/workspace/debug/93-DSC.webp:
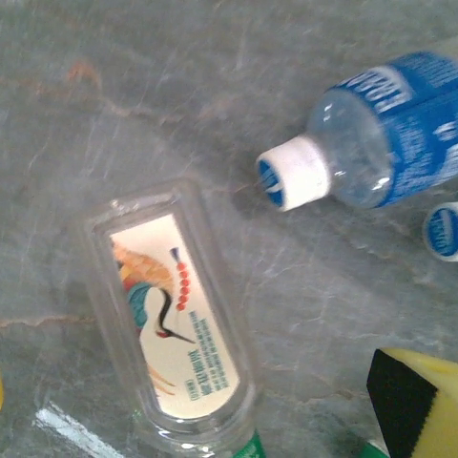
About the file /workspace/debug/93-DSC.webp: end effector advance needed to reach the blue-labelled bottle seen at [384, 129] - 8.8 cm
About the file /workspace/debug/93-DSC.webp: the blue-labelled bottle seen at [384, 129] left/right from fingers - 8.2 cm right
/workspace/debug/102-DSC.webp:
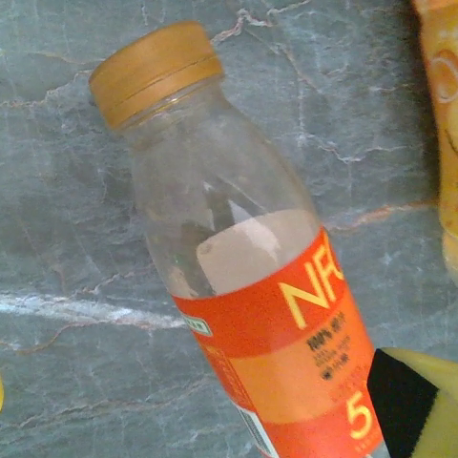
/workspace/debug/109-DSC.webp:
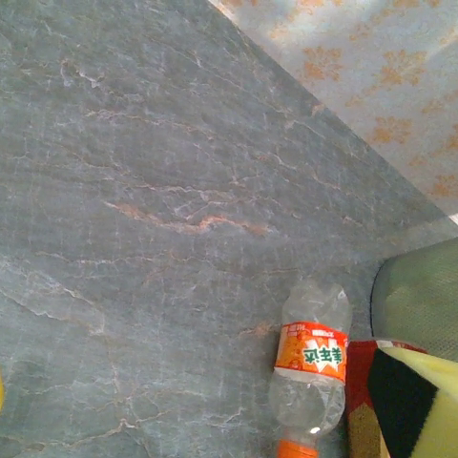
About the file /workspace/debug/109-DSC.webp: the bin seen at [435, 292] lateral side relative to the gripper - right
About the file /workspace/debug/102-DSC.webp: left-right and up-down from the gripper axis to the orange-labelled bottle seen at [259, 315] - 2.2 cm right, then 0.3 cm up
